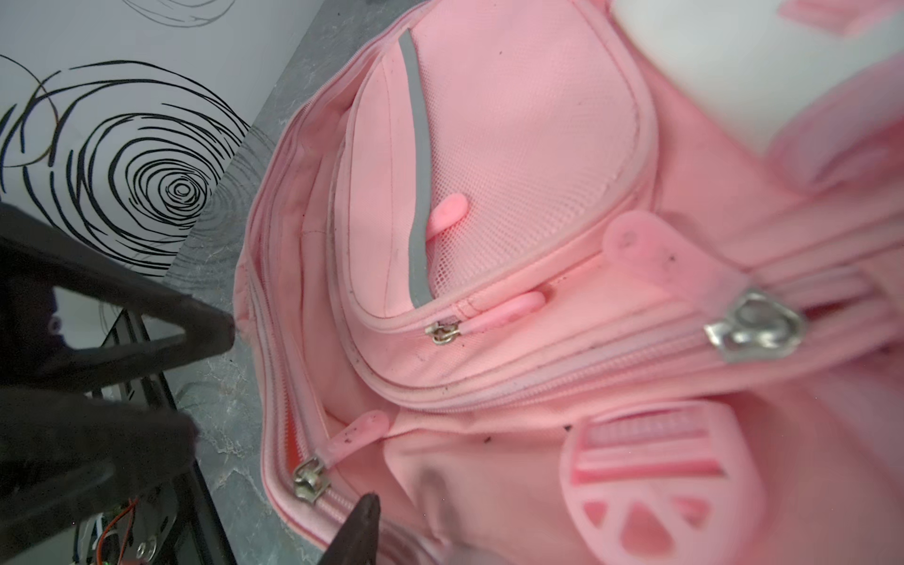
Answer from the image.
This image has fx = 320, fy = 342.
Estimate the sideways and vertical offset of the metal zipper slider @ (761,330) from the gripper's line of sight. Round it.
Right: 0.06 m and up: 0.05 m.
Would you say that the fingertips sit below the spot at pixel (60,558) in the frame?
No.
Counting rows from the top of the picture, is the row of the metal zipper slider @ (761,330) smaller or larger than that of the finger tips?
Smaller.
